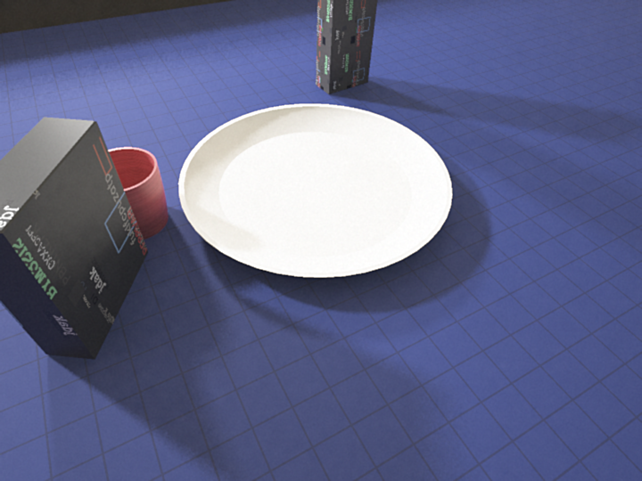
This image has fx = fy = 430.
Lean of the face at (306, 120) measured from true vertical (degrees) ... 66
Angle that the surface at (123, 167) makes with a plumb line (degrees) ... 2
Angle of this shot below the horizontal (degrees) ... 47
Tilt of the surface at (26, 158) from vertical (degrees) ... 90
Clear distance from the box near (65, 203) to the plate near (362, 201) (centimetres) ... 3.3
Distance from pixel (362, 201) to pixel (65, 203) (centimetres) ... 20.9
